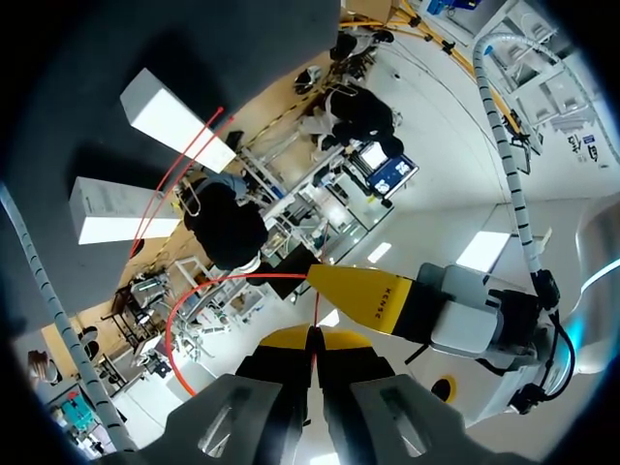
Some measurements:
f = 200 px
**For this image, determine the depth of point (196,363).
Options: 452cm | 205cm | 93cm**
452cm

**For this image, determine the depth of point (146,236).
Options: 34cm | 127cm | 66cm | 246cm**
34cm

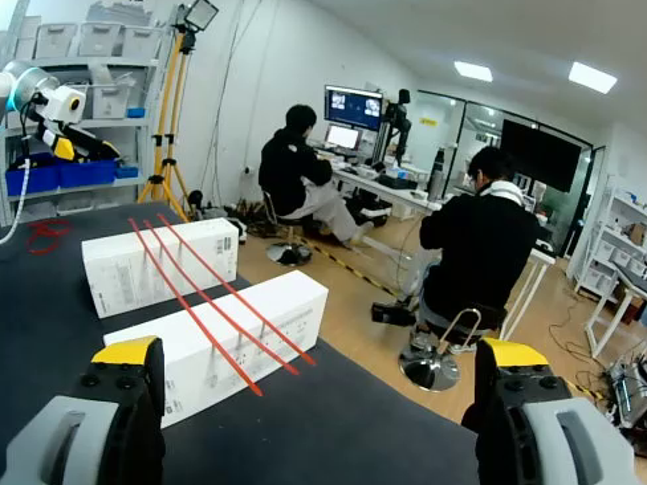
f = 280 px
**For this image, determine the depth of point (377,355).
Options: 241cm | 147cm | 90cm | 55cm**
147cm

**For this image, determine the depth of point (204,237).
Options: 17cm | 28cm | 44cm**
44cm

